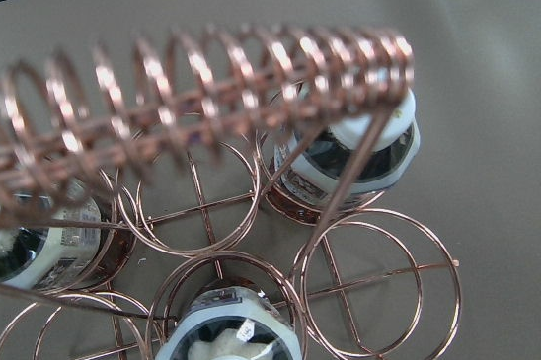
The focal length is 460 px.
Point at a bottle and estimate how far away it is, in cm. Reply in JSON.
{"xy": [230, 333], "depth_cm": 18.6}
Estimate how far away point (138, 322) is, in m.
0.352
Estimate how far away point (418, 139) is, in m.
0.220
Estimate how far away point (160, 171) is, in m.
0.393
